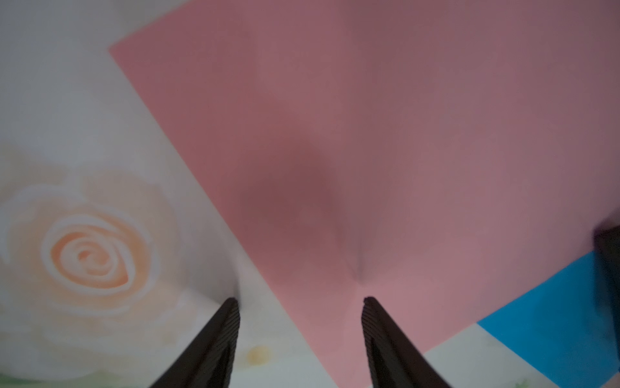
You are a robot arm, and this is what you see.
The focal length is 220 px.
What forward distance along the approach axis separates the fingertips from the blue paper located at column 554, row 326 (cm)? 2.5 centimeters
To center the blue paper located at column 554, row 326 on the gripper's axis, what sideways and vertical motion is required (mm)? right 162 millimeters, down 51 millimeters
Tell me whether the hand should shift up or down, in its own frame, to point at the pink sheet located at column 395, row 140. up
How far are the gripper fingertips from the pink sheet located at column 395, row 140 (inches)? 3.1 inches
